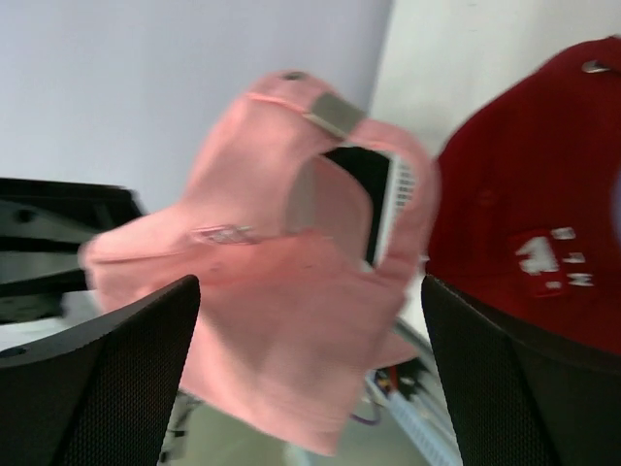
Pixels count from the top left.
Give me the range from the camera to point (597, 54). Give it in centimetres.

16.9 cm

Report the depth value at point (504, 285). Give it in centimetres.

17.9 cm

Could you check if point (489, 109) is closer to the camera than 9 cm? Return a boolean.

false

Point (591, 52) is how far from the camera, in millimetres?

173 mm

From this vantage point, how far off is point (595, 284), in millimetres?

155 mm

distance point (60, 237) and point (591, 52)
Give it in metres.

0.286 m

